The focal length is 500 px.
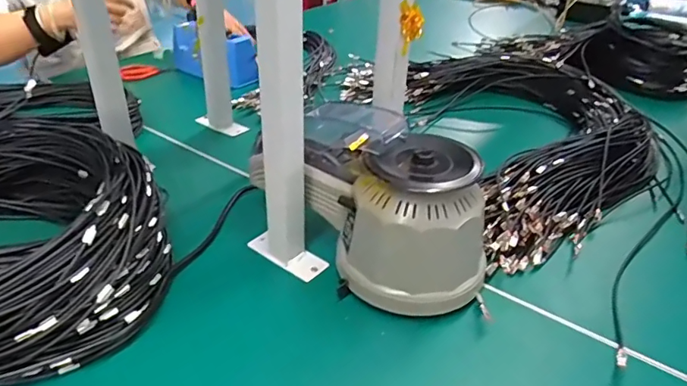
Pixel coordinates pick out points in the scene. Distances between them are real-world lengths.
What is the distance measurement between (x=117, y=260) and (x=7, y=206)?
29.8cm

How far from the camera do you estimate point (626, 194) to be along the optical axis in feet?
2.36

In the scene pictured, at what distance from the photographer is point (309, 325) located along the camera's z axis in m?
0.51

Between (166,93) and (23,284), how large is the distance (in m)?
0.65

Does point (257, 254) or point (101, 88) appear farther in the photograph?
point (101, 88)

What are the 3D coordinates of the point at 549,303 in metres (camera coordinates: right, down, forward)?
(0.221, 0.119, 0.537)

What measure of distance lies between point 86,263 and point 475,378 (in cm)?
36.1

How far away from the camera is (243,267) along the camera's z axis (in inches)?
22.77

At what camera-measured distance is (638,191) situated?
2.424 ft

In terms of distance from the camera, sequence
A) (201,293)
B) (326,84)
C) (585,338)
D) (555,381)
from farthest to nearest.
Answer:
(326,84) → (201,293) → (585,338) → (555,381)

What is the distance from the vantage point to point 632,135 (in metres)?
0.76

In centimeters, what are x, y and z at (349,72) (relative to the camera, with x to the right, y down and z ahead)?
(1.4, -26.9, 111.3)

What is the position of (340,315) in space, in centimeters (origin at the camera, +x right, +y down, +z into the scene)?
(-0.3, 12.6, 51.3)

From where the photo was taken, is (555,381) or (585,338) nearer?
(555,381)

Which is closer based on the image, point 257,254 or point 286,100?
point 286,100

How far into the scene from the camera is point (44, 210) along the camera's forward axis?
658 mm

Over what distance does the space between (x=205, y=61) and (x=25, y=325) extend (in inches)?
20.51

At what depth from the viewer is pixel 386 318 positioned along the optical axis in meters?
0.51

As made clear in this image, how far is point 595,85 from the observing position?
0.98 m

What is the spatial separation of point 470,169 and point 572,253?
21.0 centimetres

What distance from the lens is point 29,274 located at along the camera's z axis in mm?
422

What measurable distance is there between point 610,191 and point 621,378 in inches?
12.72

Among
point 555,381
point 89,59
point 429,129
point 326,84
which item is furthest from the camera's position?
point 326,84
